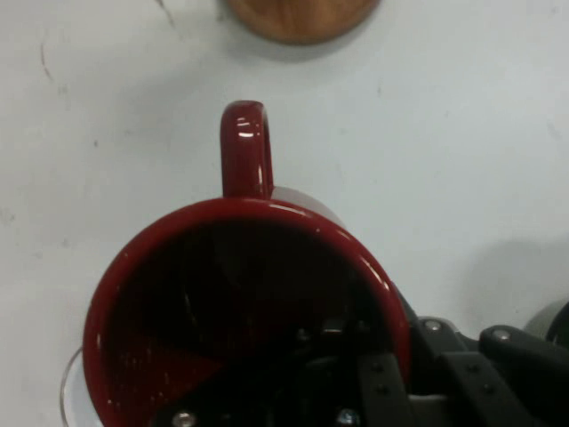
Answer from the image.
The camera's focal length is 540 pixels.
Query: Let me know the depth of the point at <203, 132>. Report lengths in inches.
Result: 17.8 in.
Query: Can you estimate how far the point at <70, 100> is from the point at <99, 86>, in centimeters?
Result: 2.8 cm.
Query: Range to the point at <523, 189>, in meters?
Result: 0.399 m.
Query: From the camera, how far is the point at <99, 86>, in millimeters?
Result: 478 mm.
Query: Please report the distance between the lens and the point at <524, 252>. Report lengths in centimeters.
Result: 39.1 cm.
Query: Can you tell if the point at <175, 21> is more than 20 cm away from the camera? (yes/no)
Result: Yes.
